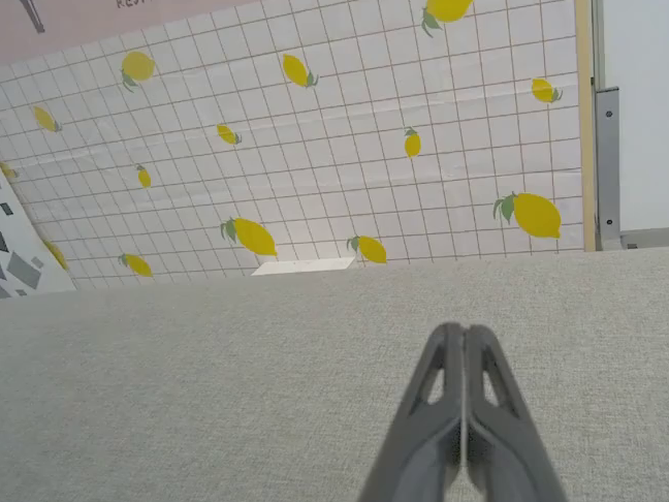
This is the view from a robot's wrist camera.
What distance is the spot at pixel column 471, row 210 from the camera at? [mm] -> 827
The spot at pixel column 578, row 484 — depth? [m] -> 0.194
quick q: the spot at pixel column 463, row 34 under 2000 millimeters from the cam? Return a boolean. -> true
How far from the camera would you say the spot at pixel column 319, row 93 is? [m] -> 0.851
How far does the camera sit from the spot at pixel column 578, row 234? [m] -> 0.764
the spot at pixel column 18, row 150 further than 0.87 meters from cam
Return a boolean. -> true
